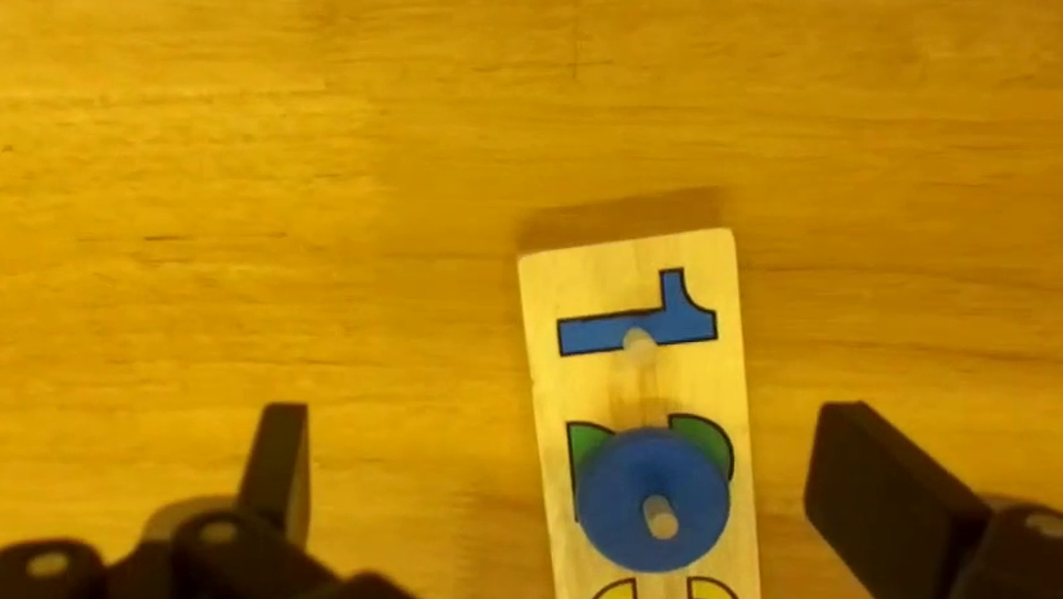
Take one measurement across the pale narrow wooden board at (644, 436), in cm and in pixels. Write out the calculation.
Actual size ≈ 5.5 cm
Opposite edges: (539, 446), (749, 428)
Size in the image = √((749 - 539)² + (446 - 428)²) = 211 px
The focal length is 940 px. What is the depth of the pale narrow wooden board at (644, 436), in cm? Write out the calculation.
Depth = focal length · actual size / size in the image = 940 · 5.5 / 211 = 24.5 cm
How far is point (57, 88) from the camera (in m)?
0.252
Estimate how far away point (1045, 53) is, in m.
0.226
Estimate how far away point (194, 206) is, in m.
0.255
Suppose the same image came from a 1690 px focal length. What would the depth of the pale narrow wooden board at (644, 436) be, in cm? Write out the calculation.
Depth = focal length · actual size / size in the image = 1690 · 5.5 / 211 = 44.1 cm
